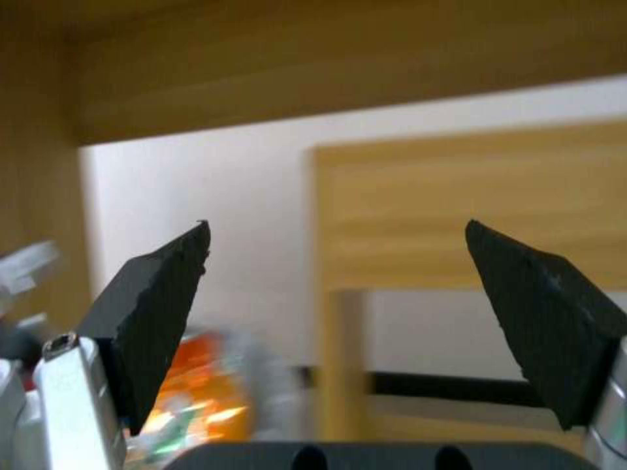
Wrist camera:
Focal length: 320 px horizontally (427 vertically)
### closer to camera: the point at (x=341, y=393) or the point at (x=570, y=321)?
the point at (x=570, y=321)

### Give me the depth of the point at (x=560, y=147).
218mm

### Would you say the point at (x=406, y=228) or the point at (x=64, y=271) is farther from the camera?
the point at (x=64, y=271)

### What's the depth to the point at (x=587, y=219)?
219mm

### If I'm looking through this camera, how far away is the point at (x=286, y=27)?
596mm

